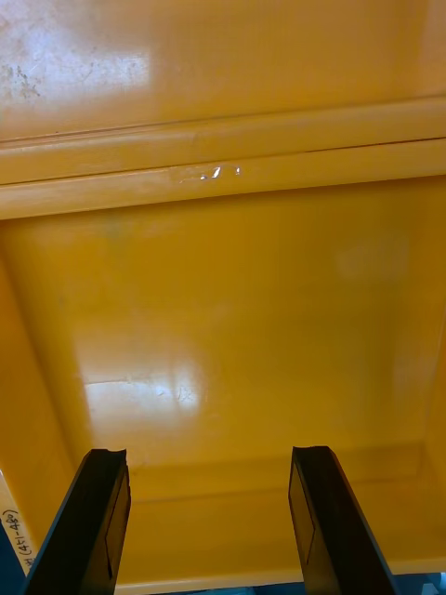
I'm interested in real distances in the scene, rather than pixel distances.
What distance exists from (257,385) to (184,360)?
6.0cm

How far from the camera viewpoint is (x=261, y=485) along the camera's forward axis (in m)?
0.323

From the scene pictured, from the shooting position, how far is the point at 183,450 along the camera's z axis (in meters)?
0.306

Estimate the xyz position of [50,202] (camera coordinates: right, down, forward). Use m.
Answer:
(-0.073, -0.039, 0.163)

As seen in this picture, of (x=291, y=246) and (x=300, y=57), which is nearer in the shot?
(x=300, y=57)

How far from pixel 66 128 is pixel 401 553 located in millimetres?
383

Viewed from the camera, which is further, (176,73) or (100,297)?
(100,297)

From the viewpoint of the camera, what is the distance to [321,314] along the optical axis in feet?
0.848

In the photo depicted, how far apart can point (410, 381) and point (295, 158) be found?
21.4 cm

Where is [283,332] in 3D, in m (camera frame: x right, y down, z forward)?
(0.050, 0.032, 0.264)

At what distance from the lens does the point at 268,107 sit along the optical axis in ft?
0.684

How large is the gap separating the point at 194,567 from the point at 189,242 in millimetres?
255

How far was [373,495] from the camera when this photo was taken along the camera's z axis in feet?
1.038

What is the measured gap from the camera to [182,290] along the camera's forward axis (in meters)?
0.250

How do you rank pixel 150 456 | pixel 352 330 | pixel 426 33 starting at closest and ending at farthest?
pixel 426 33 → pixel 352 330 → pixel 150 456

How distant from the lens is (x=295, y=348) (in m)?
0.269

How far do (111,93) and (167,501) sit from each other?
1.075 ft

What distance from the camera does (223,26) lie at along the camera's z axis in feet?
0.634

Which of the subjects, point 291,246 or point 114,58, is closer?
point 114,58

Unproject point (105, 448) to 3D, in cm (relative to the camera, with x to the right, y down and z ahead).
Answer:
(-9.1, 13.5, 30.5)

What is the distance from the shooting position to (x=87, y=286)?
24.9 centimetres

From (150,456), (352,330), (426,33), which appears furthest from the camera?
(150,456)

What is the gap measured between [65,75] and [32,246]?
10.5 centimetres
